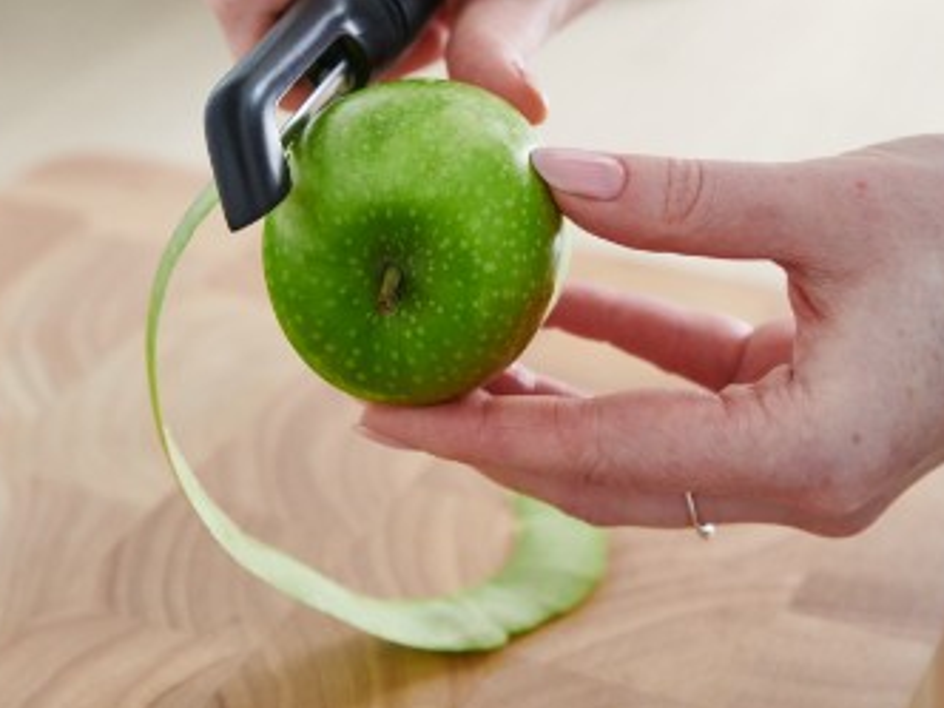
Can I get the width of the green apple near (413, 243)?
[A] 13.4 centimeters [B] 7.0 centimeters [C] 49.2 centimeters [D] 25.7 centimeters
[B]
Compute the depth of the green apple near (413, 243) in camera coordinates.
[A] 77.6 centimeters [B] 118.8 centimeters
[A]
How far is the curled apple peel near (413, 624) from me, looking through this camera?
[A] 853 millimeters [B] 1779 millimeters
[A]
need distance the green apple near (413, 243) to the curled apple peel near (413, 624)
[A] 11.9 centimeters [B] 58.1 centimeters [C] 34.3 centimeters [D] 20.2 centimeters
[A]
